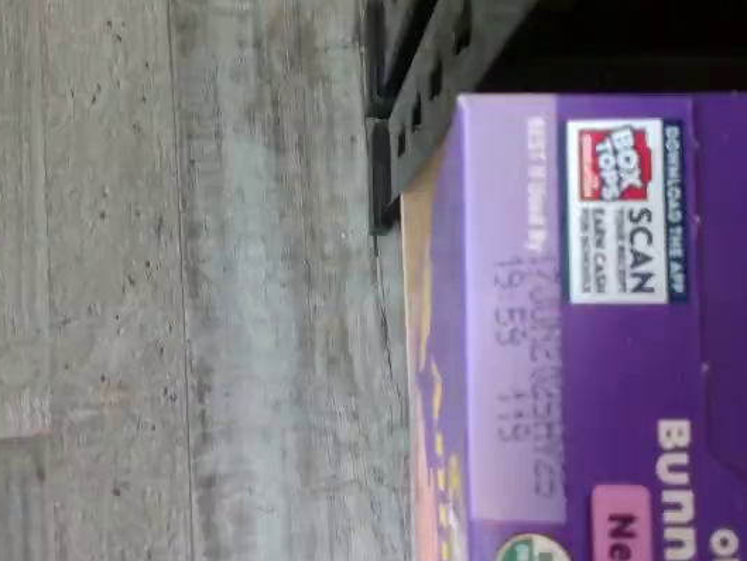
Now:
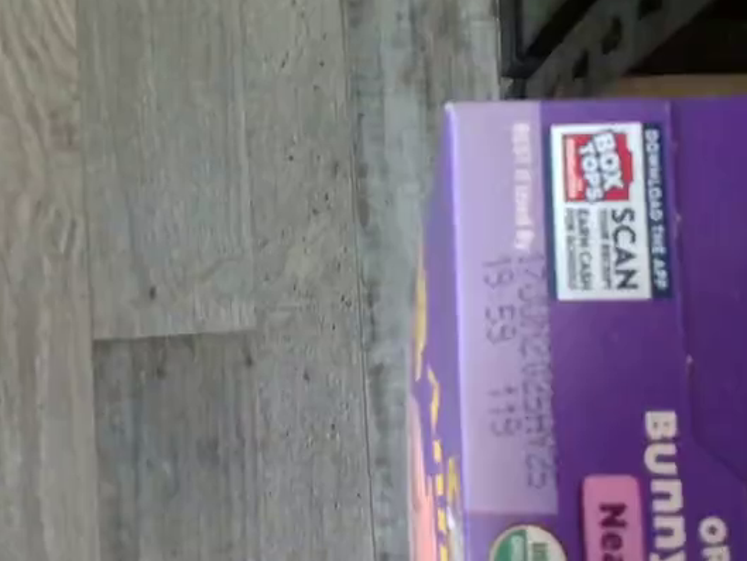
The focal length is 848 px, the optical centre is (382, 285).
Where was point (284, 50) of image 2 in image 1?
[96, 81]
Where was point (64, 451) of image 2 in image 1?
out of view
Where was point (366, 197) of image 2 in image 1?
[198, 262]
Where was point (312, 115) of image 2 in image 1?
[131, 161]
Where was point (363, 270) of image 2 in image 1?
[192, 355]
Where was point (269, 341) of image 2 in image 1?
[68, 447]
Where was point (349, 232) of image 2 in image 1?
[176, 307]
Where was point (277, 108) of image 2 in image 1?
[85, 152]
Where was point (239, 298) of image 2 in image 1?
[31, 393]
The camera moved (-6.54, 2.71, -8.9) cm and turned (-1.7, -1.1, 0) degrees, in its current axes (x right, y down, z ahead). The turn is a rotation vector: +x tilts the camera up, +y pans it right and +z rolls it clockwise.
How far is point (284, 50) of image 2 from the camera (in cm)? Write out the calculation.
In image 1: (96, 81)
Lens distortion: small
With the camera's turn undone = (96, 81) rotated by (1.7, 1.1, 0) degrees = (112, 56)
Parallax in x = 112 - 284 = -172 px
Pixels from centre = 112 - 382 = -270 px
Depth = (focal length * move right - pixels from centre * move ahead) / parallax = (848 * (-6.54) - (-270) * (-8.9)) / (-172) = (-5545.92 - 2403) / (-172) = -7948.92 / (-172) = 46.2 cm
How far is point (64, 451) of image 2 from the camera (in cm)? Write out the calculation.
In image 1: out of view, so can't triangulate
Estimated depth ≈ 44.5 cm
